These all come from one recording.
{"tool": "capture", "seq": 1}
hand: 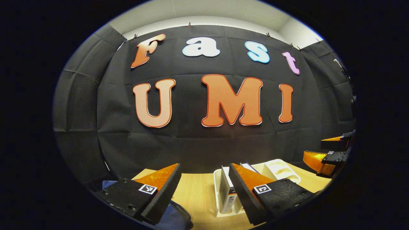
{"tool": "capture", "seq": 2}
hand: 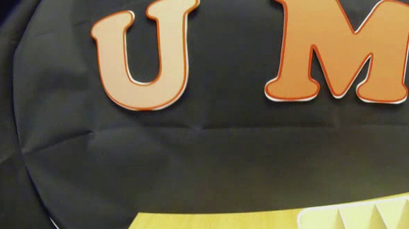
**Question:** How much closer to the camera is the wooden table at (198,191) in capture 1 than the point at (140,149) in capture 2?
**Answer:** 0.233 m

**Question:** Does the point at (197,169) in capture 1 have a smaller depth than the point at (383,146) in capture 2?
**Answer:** No

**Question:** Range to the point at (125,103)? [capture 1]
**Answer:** About 0.574 m

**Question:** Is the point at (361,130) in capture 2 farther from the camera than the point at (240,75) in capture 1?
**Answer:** No

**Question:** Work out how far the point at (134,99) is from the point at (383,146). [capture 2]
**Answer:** About 0.715 m

